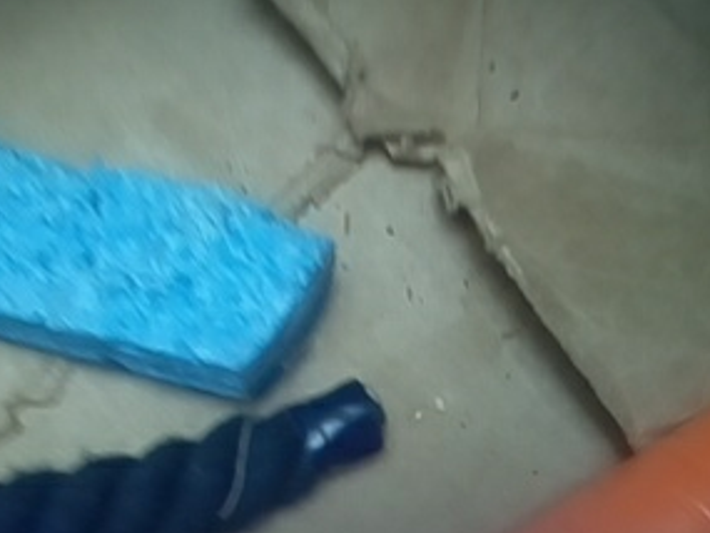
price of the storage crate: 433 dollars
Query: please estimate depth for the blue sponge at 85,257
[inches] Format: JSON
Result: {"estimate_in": 4.6}
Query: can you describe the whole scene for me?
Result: a bright blue, rough-textured block comes in from the left, with a thick twisted navy rope below it whose end is wrapped in something shiny. they're on a worn, greyish-beige surface that looks like cardboard, with torn edges and little specks. part of a smooth orange object shows in the bottom right corner.
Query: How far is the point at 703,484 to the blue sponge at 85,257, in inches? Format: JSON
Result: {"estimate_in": 3.7}
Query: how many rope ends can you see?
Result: just one
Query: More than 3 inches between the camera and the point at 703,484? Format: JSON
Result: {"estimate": true}
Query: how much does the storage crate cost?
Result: 433 dollars
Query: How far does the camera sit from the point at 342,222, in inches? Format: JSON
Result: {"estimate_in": 5.7}
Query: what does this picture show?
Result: a blurry close-up of a light blue sponge-like block and the end of a dark blue rope on a dull, greyish-beige surface, with something orange in the corner.
